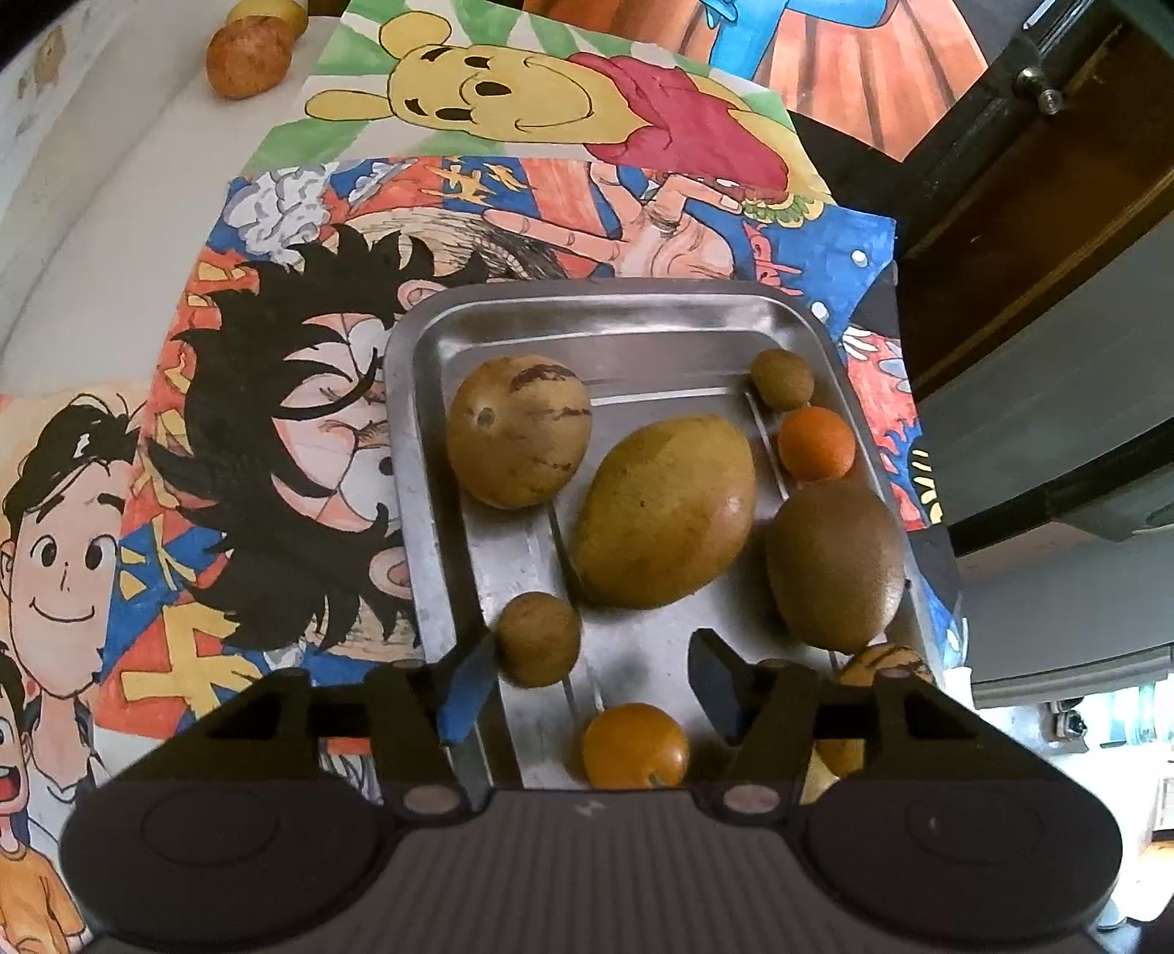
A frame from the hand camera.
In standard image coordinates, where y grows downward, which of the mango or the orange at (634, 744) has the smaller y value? The mango
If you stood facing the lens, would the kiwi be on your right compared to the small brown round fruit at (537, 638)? No
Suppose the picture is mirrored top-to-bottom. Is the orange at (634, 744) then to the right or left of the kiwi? Left
